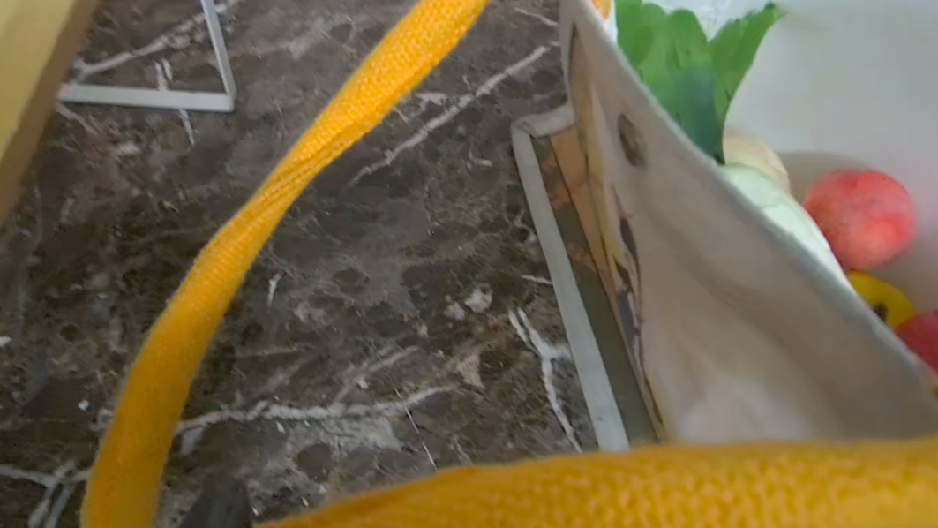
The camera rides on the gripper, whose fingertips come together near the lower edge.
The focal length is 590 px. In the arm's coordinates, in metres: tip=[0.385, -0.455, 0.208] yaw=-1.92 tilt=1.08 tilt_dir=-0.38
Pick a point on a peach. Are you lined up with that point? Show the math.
Peach: at (859, 207)
Spot straight below the gripper: (385, 519)
Error right in the picture ≈ 0.206 m
Error up in the picture ≈ 0.121 m
Picture right, in the arm's axes = (cos(yaw), sin(yaw)) = (cos(-1.92), sin(-1.92)) = (-0.342, -0.940)
Picture up, in the arm's axes = (-sin(yaw), cos(yaw)) = (0.940, -0.342)
Move = error right × picture right + error up × picture up = 0.206 × (-0.342, -0.940) + 0.121 × (0.940, -0.342) = (0.043, -0.235) m
New position = tip + move = (0.385, -0.455) + (0.043, -0.235) = (0.428, -0.690) m
Length of the move = √(0.043² + (-0.235)²) = 0.239 m
Lined up (within 0.02 m)? 0.239 ≥ 0.02, so no
